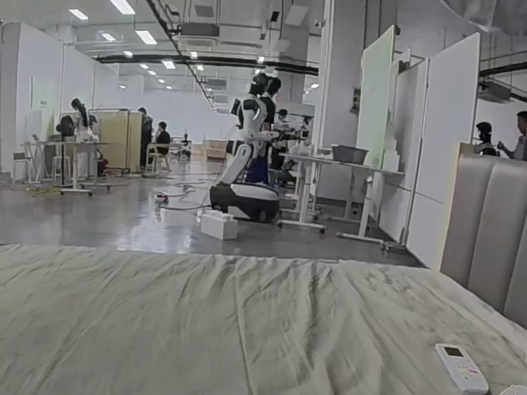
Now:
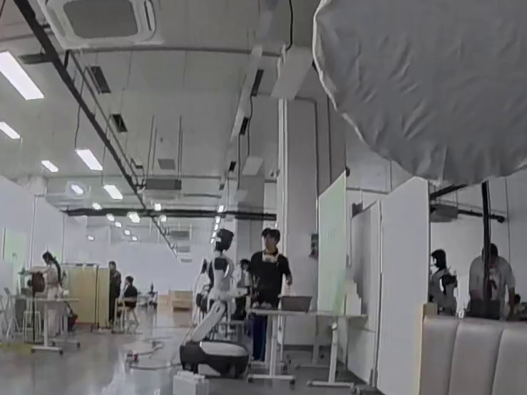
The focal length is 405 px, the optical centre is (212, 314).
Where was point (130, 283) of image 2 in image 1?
[163, 129]
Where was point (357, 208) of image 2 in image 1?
[404, 65]
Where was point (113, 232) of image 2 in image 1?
[147, 81]
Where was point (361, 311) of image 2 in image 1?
[399, 168]
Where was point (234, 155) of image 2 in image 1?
[277, 4]
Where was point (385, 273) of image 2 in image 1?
[425, 139]
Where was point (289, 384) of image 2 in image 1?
[318, 232]
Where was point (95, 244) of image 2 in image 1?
[128, 92]
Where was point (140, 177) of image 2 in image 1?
[175, 23]
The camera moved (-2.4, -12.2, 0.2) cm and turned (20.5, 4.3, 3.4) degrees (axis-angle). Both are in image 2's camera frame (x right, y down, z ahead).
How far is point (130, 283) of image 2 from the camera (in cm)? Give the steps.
Same point in image 1: (163, 129)
Lens distortion: too large to triangulate
Depth by eye ≈ 719.9 cm
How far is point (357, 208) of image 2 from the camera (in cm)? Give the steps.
Same point in image 1: (404, 65)
Lens distortion: too large to triangulate
Depth by eye ≈ 421.1 cm
